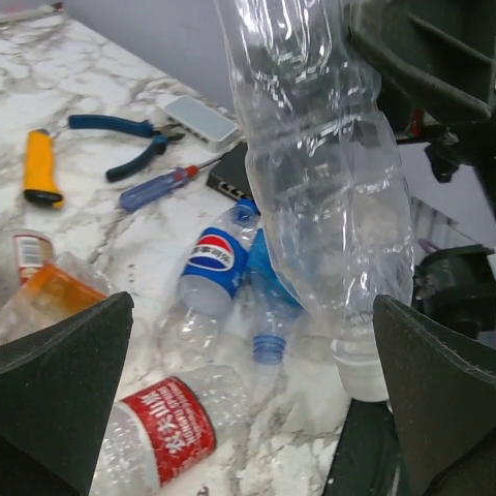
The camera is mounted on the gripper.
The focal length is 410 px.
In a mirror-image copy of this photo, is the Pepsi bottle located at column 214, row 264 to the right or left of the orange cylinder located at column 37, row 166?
left

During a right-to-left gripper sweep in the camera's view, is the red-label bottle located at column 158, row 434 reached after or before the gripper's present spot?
after

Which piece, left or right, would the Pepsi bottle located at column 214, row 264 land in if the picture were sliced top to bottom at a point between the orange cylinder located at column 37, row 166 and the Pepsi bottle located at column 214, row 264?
right

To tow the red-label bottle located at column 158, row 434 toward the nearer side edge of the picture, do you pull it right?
no

